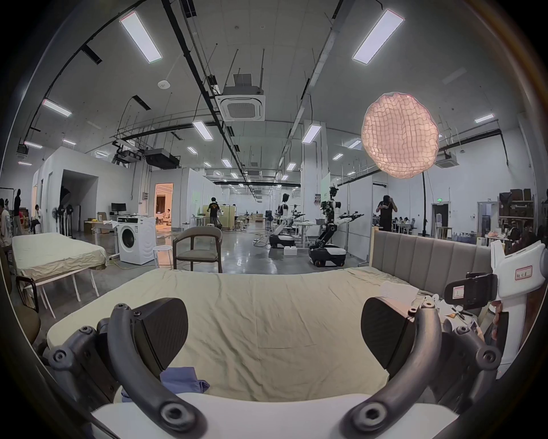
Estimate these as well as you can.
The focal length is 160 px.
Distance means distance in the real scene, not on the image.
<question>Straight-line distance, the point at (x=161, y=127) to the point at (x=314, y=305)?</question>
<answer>347.9 inches.</answer>
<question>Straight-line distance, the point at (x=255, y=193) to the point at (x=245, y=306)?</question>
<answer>307.1 inches.</answer>
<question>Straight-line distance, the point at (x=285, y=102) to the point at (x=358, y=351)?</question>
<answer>269.2 inches.</answer>
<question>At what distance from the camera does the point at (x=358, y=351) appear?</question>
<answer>15.9 inches.</answer>
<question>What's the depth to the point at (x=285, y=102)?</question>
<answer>201.9 inches.</answer>
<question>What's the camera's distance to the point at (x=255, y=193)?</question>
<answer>326.7 inches.</answer>
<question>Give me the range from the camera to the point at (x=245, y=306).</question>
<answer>29.8 inches.</answer>
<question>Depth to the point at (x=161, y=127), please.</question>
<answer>221.1 inches.</answer>
